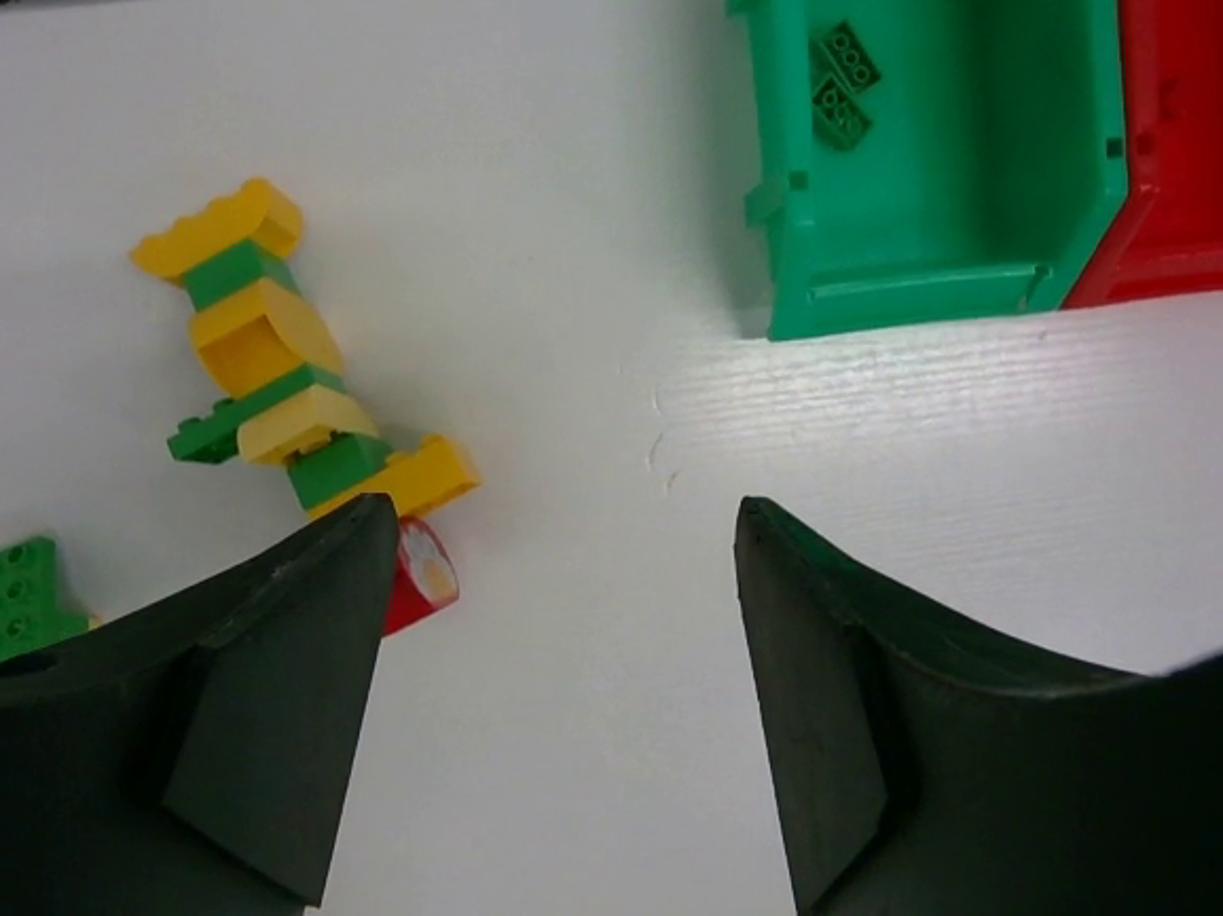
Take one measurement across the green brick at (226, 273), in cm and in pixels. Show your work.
True span ≈ 3.9 cm
Edge pixels: (183, 282), (284, 262)
Apparent span = √((284 - 183)² + (282 - 262)²) = 103 px
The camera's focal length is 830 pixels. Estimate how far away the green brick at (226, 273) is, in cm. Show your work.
Depth = focal length · true span / apparent span = 830 · 3.9 / 103 = 31.4 cm
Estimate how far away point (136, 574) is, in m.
0.371
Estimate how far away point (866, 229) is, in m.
0.360
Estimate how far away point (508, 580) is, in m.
0.373
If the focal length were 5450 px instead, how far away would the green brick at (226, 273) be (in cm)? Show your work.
Depth = focal length · true span / apparent span = 5450 · 3.9 / 103 = 206.4 cm
